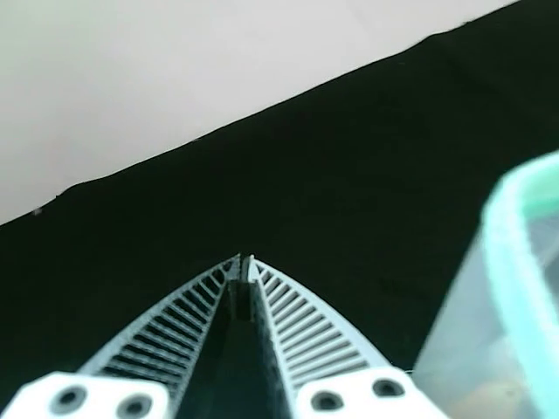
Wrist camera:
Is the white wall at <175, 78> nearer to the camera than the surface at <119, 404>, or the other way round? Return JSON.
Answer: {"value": "surface at <119, 404>"}
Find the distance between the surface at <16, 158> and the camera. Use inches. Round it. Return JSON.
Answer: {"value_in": 15}
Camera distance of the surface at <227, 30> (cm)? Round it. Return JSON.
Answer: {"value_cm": 40}
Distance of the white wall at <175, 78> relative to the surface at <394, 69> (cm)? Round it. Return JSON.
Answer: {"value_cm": 21}
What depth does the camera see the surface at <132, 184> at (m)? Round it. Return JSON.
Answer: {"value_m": 0.35}
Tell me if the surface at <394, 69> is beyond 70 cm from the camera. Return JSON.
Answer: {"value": false}
